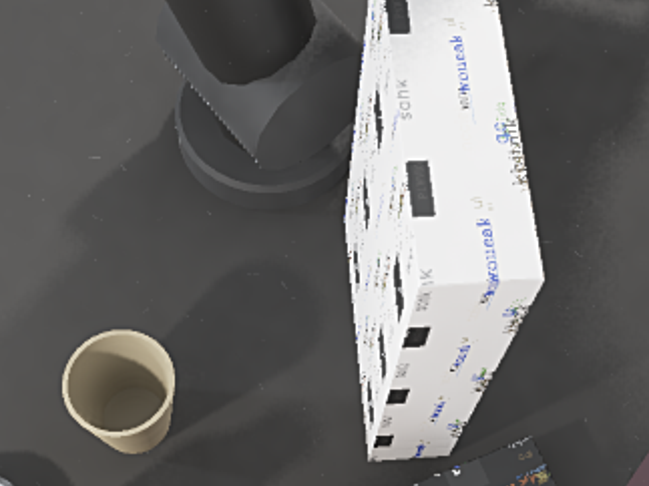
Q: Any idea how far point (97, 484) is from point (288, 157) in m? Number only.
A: 0.26
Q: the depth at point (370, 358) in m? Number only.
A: 0.71
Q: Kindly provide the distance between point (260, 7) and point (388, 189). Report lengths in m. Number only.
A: 0.15
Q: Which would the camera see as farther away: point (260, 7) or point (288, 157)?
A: point (288, 157)
